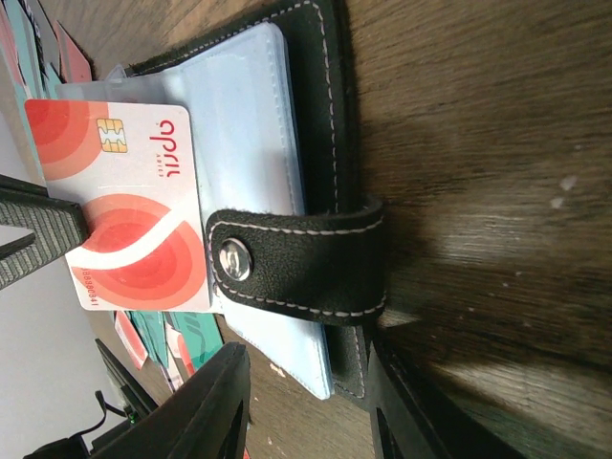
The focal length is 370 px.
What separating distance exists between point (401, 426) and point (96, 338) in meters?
0.803

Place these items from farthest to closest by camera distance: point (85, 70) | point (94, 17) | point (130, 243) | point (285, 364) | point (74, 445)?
point (74, 445) > point (85, 70) > point (94, 17) > point (130, 243) > point (285, 364)

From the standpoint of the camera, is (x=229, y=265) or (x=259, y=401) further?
(x=259, y=401)

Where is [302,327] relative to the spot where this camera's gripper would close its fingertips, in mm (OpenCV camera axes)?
(-2, -8, 4)

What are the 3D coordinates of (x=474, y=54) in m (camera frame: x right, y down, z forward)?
(0.026, -0.027, 0.056)

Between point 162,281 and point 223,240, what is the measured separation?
0.078 metres

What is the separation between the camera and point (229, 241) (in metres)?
0.081

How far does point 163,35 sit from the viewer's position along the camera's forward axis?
12.5 centimetres

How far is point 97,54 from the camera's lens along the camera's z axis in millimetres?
179

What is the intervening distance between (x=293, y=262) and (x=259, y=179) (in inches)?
1.11

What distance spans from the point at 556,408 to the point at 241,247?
0.216ft

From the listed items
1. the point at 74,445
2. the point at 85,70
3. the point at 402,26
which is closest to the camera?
the point at 402,26

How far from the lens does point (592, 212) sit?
0.171 ft

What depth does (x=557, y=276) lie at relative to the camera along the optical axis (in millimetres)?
58

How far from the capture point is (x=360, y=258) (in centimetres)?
6.9

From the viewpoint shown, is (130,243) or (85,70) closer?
(130,243)

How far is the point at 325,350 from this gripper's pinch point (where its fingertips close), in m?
0.007

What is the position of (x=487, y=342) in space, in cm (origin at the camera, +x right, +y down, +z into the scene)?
(3.6, 2.2, 7.2)

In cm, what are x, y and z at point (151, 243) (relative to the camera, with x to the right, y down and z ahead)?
(-5.7, 0.5, 14.0)

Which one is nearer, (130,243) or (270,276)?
(270,276)

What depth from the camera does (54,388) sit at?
685 millimetres

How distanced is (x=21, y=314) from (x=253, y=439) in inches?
25.51

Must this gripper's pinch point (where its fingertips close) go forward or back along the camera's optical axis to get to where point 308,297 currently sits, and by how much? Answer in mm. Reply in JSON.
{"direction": "back", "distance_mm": 21}

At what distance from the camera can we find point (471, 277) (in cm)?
7.0

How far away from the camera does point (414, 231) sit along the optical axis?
0.076 meters

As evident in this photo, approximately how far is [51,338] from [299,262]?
78.6cm

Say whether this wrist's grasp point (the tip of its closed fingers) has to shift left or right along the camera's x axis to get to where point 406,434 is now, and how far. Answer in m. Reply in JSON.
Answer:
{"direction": "right", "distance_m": 0.017}
